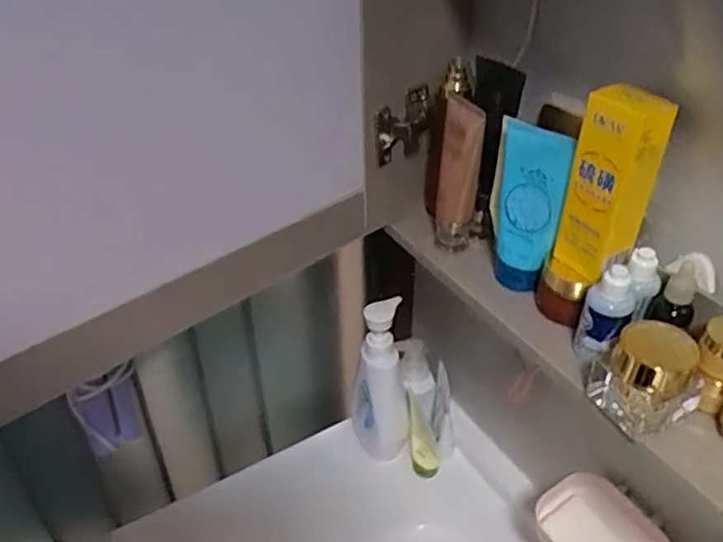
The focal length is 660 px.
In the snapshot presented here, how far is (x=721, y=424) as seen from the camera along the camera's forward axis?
505mm

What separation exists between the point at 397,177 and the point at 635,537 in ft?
1.544

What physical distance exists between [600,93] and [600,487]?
441mm

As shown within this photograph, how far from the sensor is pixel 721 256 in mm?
545

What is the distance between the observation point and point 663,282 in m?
0.550

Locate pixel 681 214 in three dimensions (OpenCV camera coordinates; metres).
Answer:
(0.265, -0.047, 0.550)

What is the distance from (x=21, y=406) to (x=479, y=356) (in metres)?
0.545

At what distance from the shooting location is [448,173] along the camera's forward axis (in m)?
0.687

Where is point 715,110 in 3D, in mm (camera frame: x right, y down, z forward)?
(274, -124, 513)

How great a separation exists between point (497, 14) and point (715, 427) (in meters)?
0.419

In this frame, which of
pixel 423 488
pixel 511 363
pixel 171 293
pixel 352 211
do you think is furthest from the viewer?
pixel 423 488

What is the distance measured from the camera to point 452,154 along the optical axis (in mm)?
674

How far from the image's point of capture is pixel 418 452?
94.4 cm

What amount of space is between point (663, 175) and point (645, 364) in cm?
16.0

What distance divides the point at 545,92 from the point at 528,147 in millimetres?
79

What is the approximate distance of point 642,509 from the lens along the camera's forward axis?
70.6 cm

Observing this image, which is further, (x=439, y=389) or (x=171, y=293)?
(x=439, y=389)

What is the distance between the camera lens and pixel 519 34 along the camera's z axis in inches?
25.44

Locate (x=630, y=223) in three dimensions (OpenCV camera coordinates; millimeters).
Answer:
(224, -40, 553)

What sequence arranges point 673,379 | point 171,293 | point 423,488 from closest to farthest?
1. point 673,379
2. point 171,293
3. point 423,488

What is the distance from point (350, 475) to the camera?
3.107 feet

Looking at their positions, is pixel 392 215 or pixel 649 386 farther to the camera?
pixel 392 215
